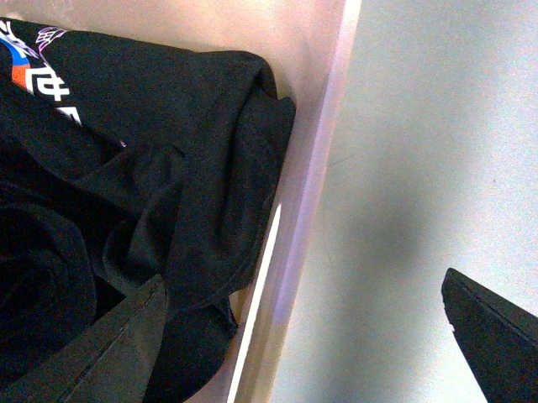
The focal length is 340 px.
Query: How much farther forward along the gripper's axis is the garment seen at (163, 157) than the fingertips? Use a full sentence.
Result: Moving straight along its axis, the tool tip reaches the level of the garment seen at (163, 157) after 13.6 centimetres.
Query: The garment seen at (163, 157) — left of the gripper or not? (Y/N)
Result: Y
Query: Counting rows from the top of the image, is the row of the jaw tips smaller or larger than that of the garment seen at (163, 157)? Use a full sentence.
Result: The row number is larger for the jaw tips.
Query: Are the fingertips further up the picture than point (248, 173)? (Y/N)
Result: N.
